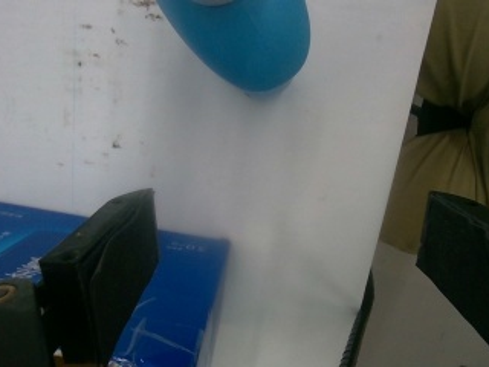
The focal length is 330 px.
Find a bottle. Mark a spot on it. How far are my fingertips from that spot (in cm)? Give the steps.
Where the fingertips would meet: at (283, 205), depth ≈ 11.4 cm
Bottle: at (248, 38), depth ≈ 12.5 cm
Forward = object depth - fingertip depth = 12.5 - 11.4 = 1.1 cm
Right of the fingertips ≈ -1.2 cm
Down from the fingertips ≈ -6.2 cm
Distance = √(forward² + right² + down²) = √(1.1² + (-1.2)² + (-6.2)²) = 6.4 cm
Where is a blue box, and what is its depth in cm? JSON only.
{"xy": [16, 237], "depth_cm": 25.9}
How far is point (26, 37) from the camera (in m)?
0.288
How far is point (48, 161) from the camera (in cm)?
31.2
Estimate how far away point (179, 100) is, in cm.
29.6
